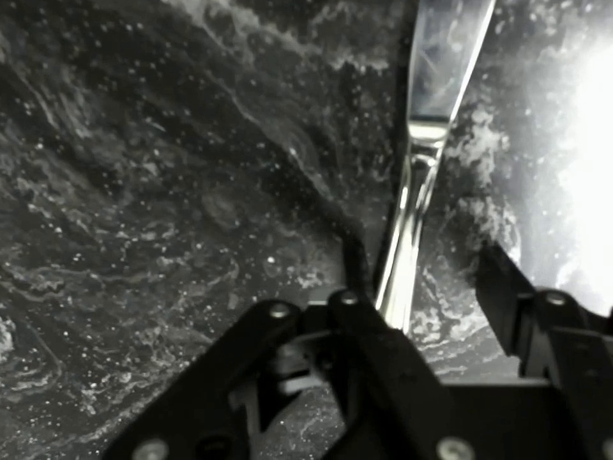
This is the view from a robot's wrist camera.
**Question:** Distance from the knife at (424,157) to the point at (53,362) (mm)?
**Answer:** 168

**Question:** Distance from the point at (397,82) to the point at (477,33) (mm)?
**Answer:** 26

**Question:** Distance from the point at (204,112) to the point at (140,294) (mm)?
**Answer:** 75

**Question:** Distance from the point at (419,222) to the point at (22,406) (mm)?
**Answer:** 186

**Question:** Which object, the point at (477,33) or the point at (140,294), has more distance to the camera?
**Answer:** point at (140,294)

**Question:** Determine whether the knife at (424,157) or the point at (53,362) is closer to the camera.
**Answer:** knife at (424,157)

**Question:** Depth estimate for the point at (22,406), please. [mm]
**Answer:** 210

